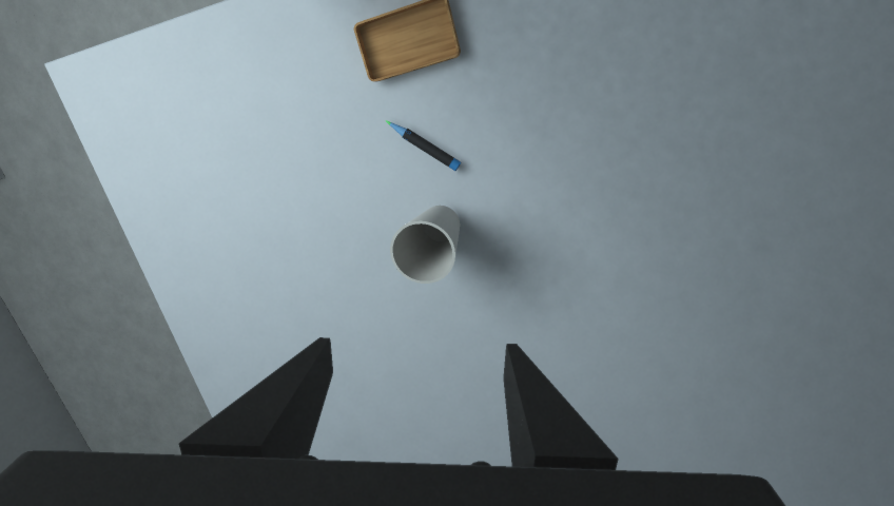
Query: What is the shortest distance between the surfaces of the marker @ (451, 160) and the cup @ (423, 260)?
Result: Approx. 48 millimeters.
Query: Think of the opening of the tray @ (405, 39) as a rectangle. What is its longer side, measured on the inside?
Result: Approx. 106 millimeters.
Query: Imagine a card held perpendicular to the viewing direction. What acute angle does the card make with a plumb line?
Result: Approx. 67°.
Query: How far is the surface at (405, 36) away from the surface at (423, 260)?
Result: Approx. 260 millimeters.
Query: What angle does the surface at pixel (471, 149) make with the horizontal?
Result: Approx. 0°.
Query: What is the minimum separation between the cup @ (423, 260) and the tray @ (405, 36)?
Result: Approx. 161 millimeters.
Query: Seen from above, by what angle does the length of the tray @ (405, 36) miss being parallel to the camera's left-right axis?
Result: Approx. 15°.
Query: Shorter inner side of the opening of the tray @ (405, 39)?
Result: Approx. 60 millimeters.
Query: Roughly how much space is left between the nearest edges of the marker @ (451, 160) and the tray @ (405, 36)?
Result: Approx. 45 millimeters.
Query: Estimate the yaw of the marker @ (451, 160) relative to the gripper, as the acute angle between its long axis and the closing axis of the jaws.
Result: Approx. 29°.
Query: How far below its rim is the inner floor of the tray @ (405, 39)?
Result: Approx. 14 millimeters.
